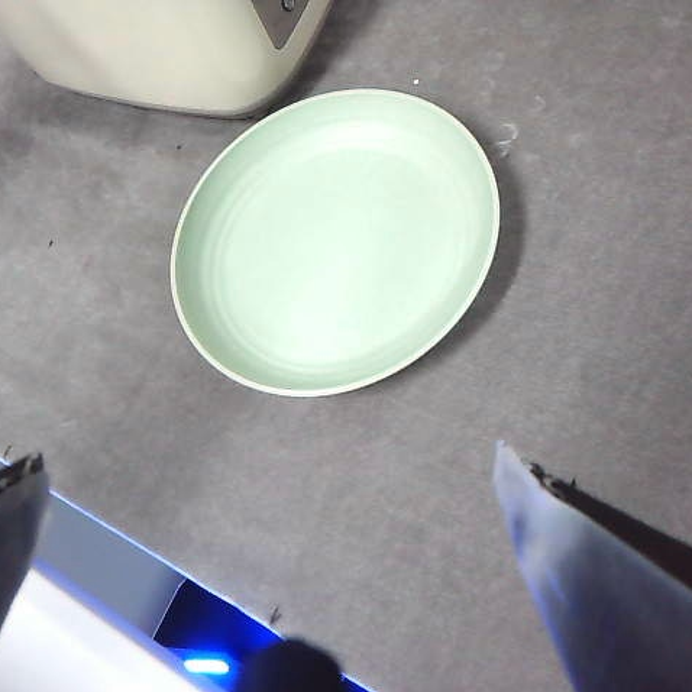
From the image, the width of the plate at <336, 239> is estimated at twenty centimetres.
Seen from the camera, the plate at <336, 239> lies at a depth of thirty-nine centimetres.
